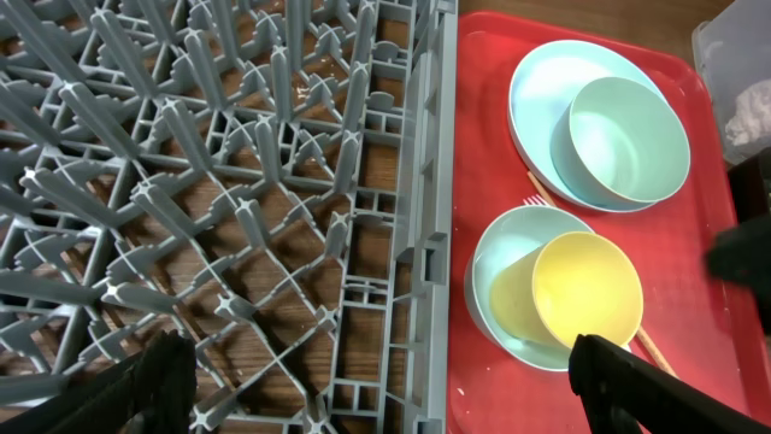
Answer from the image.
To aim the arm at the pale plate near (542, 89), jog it 156 mm right and 16 mm up.
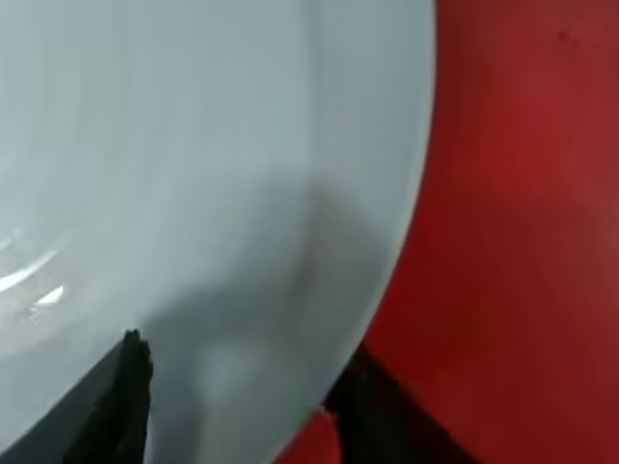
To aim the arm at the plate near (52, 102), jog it 38 mm left and 40 mm up.
